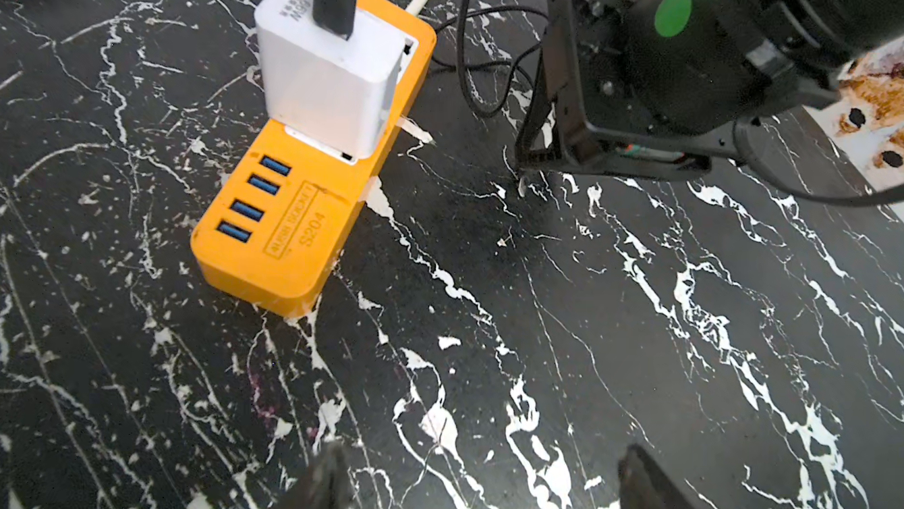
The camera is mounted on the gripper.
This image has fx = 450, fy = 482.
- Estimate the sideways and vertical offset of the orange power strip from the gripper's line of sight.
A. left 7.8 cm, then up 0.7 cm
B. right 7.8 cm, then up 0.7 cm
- A.
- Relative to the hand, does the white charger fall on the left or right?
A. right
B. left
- B.
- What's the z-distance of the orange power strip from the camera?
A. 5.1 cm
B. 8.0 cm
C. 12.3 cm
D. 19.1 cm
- D.
